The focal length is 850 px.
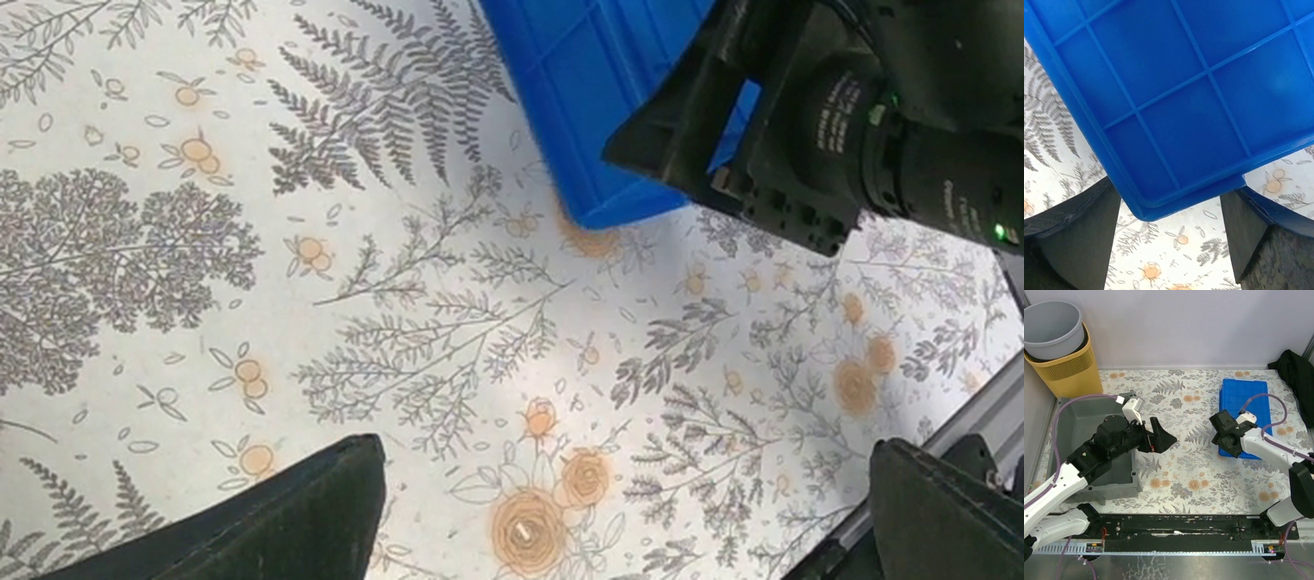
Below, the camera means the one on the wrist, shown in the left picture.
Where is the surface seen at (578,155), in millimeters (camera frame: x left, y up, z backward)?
(-36, 69, -444)

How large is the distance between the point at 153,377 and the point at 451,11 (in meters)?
0.24

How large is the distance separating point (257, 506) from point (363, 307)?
11.35 inches

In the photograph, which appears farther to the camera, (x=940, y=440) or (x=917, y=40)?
(x=940, y=440)

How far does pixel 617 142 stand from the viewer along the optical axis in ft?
1.27

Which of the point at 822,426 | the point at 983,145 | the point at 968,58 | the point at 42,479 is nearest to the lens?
the point at 968,58

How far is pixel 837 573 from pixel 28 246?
0.43 m

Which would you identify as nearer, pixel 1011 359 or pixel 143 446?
pixel 143 446

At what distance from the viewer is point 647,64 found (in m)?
0.41

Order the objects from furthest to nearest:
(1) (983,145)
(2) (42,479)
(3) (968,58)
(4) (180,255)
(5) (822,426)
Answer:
(5) (822,426)
(4) (180,255)
(2) (42,479)
(1) (983,145)
(3) (968,58)

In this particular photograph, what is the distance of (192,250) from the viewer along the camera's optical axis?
1.221 feet

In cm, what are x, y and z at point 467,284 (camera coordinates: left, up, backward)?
(2.0, 0.2, -42.6)

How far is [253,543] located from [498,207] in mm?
351

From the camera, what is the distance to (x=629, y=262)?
47.7 centimetres

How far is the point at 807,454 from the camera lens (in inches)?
19.76

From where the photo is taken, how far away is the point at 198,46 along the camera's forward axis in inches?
15.64

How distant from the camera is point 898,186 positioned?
0.931 ft

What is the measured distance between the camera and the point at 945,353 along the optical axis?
23.41 inches

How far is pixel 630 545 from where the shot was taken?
16.84 inches

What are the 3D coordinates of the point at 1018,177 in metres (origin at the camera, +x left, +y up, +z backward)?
(-0.153, 0.035, -0.239)

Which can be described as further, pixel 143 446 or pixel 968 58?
pixel 143 446

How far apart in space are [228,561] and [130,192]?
302 millimetres

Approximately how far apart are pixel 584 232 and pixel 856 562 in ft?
0.85
